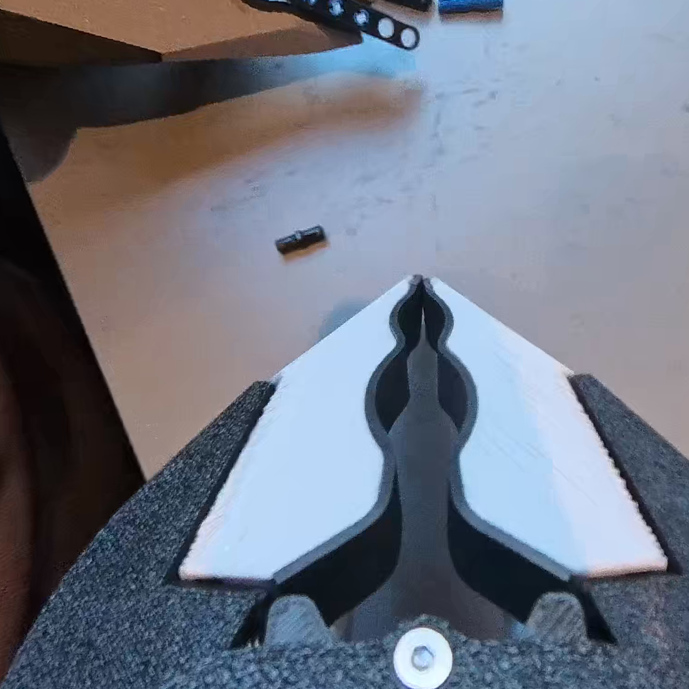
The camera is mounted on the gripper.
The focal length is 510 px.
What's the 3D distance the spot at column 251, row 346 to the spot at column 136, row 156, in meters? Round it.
Straight line: 0.09 meters.
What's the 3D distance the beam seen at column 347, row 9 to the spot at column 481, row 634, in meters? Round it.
Straight line: 0.19 meters.
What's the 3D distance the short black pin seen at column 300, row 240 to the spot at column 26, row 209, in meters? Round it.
Straight line: 0.23 meters.
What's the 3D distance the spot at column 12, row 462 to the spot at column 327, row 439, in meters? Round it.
Straight line: 0.19 meters.
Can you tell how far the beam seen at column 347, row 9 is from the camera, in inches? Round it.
Roughly 6 inches.
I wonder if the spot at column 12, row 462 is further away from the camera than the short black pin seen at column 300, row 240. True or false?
true
